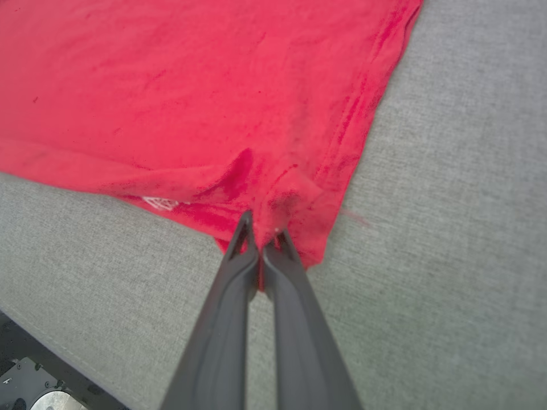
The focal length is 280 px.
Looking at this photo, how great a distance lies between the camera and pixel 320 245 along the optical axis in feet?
0.45

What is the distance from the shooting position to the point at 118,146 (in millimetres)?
173

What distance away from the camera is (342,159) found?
0.15m

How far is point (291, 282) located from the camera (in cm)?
7.1

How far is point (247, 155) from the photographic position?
0.485 ft

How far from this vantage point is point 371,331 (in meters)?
0.13

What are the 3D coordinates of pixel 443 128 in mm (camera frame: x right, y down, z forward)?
(87, -39, 146)

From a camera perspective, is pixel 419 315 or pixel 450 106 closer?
pixel 419 315

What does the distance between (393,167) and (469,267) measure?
57 millimetres

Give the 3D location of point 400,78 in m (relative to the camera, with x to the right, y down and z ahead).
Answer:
(0.071, -0.071, 0.157)

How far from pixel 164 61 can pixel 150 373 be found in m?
0.19

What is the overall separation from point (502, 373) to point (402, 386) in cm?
4.1

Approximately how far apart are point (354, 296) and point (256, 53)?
0.507 feet

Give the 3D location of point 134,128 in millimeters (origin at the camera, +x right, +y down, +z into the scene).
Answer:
(-91, -50, 175)

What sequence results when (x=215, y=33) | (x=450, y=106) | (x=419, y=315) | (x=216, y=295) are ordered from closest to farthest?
1. (x=216, y=295)
2. (x=419, y=315)
3. (x=450, y=106)
4. (x=215, y=33)

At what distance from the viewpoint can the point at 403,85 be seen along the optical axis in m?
0.16

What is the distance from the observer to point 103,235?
164 millimetres

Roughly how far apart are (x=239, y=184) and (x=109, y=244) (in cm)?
9.0

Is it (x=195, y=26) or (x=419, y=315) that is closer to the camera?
(x=419, y=315)

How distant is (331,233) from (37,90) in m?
0.25

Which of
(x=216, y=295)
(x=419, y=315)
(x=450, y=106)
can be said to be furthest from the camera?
(x=450, y=106)

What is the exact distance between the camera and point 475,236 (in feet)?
0.43
